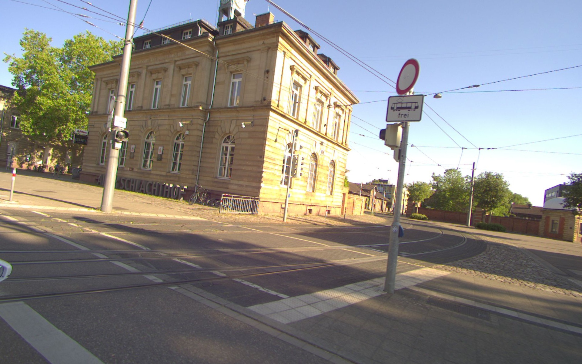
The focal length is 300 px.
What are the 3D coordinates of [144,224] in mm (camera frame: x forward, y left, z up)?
(9186, 4548, -1025)

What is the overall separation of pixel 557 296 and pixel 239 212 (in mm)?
13713

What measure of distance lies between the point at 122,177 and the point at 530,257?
88.0 ft

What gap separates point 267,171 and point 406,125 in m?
12.5

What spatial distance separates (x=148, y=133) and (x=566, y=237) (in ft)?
148

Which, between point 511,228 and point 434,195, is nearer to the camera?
point 511,228

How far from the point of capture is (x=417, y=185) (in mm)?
52742

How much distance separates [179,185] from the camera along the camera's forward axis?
19.7 meters

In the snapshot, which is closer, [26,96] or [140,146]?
[140,146]

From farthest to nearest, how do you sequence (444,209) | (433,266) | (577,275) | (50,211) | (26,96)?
(444,209) > (26,96) > (577,275) > (50,211) > (433,266)

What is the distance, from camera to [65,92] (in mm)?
39750

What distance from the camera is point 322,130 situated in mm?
22930

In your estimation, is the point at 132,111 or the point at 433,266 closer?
the point at 433,266

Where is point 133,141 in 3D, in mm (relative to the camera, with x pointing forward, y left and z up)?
(22887, 12128, 3609)

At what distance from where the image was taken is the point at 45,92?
38160 mm

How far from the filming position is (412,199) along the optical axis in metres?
58.0

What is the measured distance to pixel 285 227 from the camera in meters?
13.1

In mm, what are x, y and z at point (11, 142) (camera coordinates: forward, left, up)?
(43991, 41357, 6709)

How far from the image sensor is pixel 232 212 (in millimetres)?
16546

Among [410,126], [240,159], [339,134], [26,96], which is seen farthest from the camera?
[26,96]

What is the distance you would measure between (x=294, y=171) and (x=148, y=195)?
35.8 ft

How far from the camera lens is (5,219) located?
7.35 metres

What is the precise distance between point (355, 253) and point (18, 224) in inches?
332
